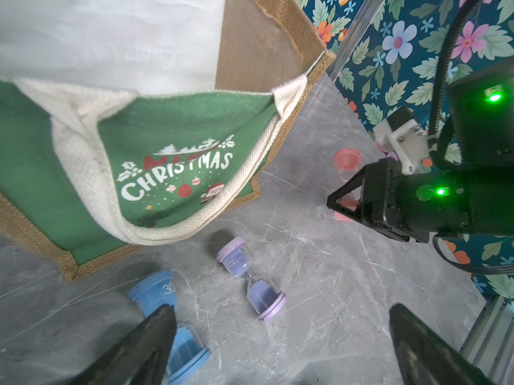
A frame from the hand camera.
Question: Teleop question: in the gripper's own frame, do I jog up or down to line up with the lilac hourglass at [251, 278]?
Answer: Move the gripper down.

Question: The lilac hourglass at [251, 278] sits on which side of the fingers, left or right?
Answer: Left!

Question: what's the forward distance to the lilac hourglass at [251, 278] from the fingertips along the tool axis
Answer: 15.6 cm more.

